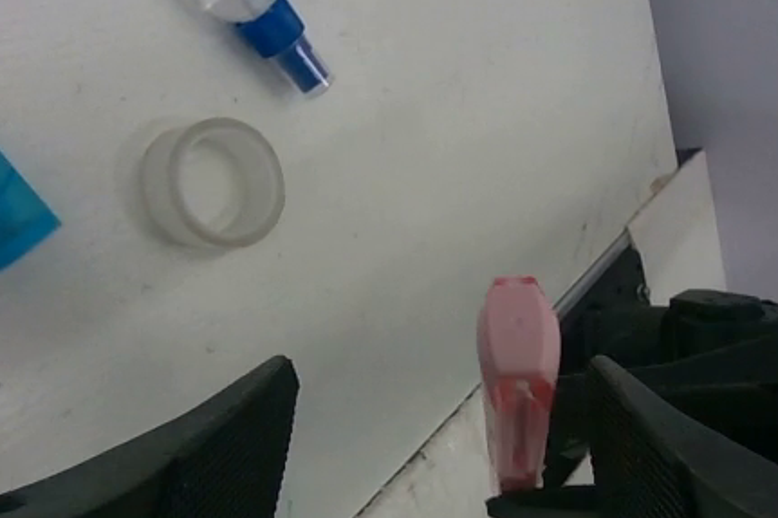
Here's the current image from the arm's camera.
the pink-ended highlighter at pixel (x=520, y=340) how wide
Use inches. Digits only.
0.5
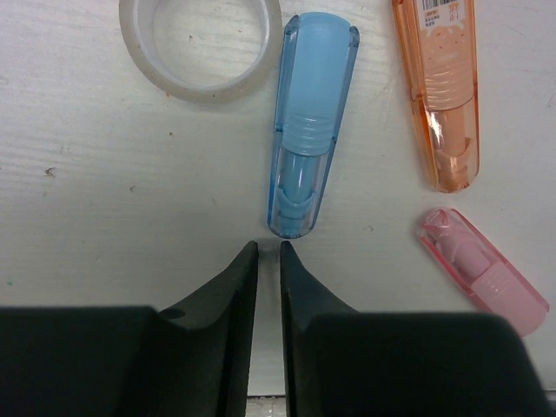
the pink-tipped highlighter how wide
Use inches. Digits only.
1.0
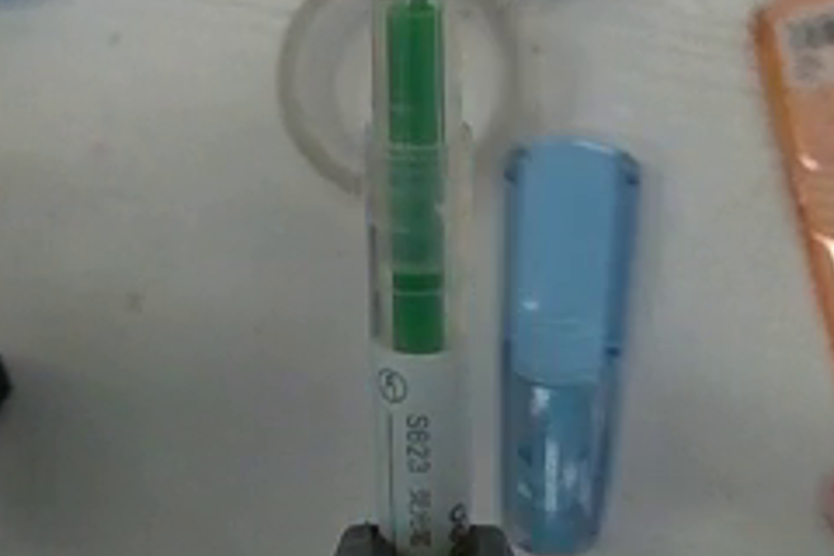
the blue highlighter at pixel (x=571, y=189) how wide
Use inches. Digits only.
0.9
